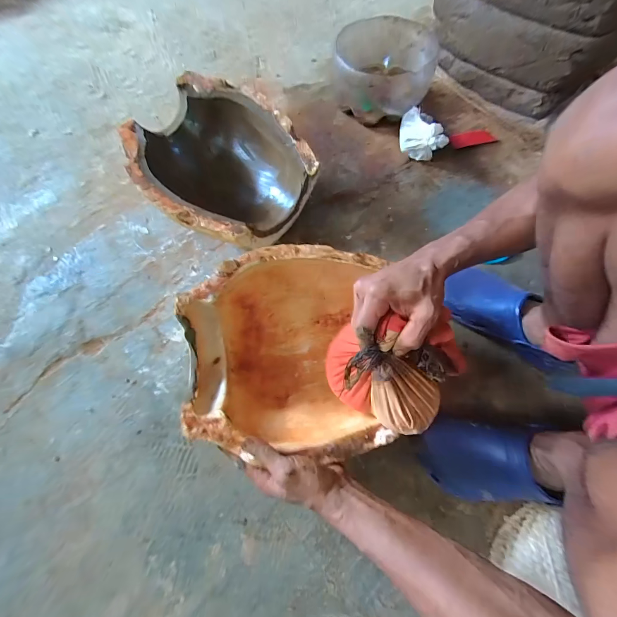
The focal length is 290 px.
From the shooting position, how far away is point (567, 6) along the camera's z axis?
549 millimetres

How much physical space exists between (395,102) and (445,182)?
22.1 cm

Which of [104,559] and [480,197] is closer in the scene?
[104,559]

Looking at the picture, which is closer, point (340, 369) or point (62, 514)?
point (340, 369)

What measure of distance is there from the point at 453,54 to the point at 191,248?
83.2cm

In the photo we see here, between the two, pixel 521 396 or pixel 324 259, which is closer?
pixel 324 259

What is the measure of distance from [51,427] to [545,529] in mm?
794

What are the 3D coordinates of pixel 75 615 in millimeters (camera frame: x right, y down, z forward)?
(-329, 432, 407)

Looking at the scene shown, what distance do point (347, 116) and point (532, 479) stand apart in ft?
2.718

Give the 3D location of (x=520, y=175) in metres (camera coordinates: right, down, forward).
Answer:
(0.484, -0.302, 0.658)

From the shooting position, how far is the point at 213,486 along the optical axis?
1.499ft

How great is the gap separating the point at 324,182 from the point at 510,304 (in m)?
0.452

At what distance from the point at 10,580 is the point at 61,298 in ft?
1.506

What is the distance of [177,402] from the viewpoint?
1.672 feet

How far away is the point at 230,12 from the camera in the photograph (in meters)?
0.952

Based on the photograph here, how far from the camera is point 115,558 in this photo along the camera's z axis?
16.89 inches

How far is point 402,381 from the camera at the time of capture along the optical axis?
0.336 metres

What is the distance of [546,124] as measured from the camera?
0.699 m

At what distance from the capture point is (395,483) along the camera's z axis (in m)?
0.455

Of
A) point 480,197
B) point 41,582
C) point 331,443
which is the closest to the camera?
point 331,443

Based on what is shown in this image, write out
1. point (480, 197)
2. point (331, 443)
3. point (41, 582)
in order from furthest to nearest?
1. point (480, 197)
2. point (41, 582)
3. point (331, 443)

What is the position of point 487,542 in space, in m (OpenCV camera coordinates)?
(0.259, 0.338, 0.417)

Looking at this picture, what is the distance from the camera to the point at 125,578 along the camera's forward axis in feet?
1.373
